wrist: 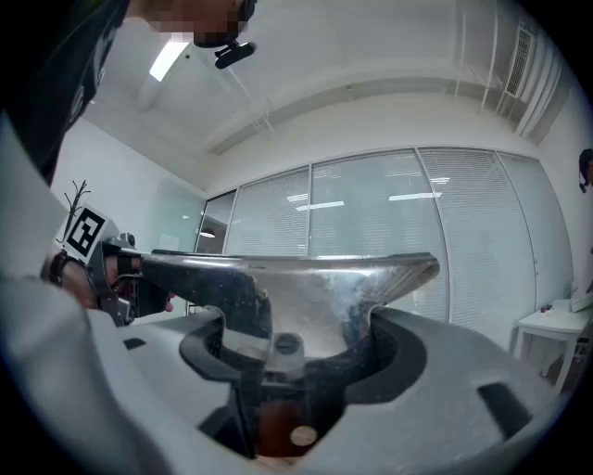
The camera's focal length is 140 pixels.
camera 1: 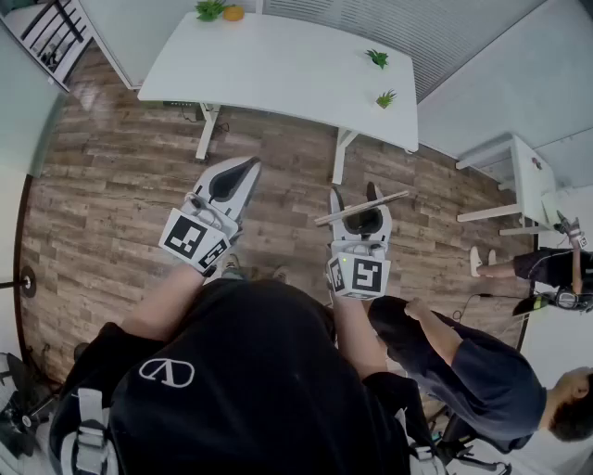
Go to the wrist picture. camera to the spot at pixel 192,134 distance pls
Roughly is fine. 202cm
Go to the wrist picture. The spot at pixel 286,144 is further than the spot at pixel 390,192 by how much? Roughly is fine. 75cm
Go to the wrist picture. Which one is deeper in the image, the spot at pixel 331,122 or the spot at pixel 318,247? the spot at pixel 331,122
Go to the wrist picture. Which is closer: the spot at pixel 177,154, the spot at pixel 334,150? the spot at pixel 334,150
